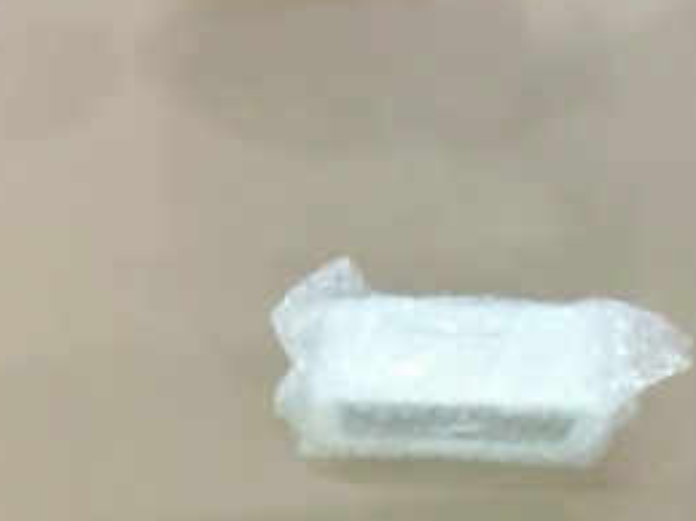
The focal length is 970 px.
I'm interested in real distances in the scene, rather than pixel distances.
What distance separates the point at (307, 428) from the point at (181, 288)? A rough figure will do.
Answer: 12 centimeters
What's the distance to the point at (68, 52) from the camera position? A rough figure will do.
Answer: 67 centimeters
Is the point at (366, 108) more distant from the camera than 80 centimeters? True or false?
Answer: False
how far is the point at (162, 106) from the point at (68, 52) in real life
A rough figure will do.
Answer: 10 centimeters
